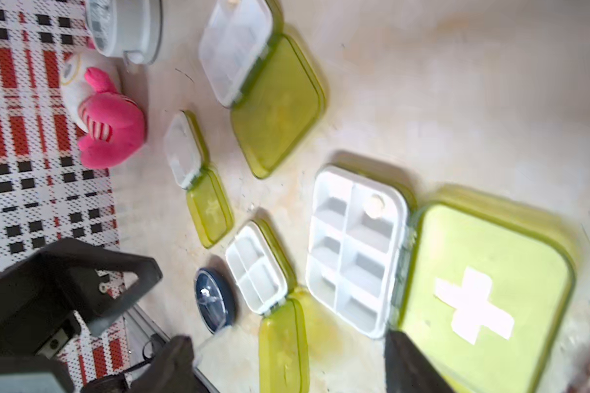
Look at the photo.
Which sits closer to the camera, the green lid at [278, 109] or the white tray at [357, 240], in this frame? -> Comparing how far the green lid at [278, 109] and the white tray at [357, 240] are from the camera, the nearer is the white tray.
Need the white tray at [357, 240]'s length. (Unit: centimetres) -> Lengthwise, the white tray at [357, 240] comes in at around 9 centimeters.
